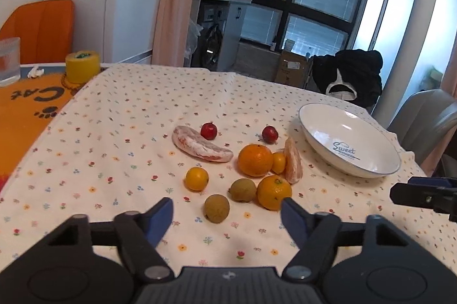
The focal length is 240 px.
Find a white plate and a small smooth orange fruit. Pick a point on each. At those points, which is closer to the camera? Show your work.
White plate: at (346, 140), depth ≈ 42.9 cm
Small smooth orange fruit: at (272, 189), depth ≈ 25.1 cm
Compare the depths: 25.1 < 42.9
Closer: small smooth orange fruit
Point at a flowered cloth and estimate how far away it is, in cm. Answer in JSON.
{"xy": [107, 158], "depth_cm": 25.8}
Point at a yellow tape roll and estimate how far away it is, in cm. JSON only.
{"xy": [81, 65], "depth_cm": 40.6}
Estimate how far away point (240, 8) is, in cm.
229.0
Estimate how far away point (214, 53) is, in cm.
207.4
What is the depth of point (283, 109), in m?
0.49
